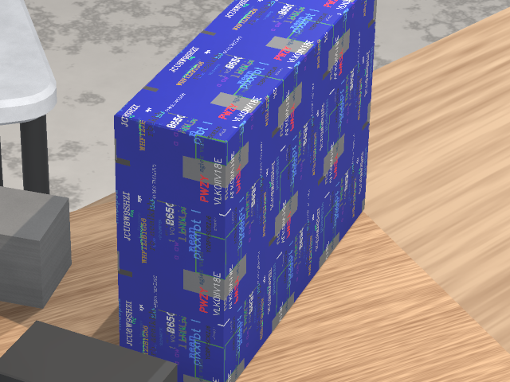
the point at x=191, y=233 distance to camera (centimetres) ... 94.0
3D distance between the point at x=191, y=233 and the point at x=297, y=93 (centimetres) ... 10.0
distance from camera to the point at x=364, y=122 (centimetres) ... 110.4
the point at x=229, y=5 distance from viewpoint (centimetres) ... 102.6
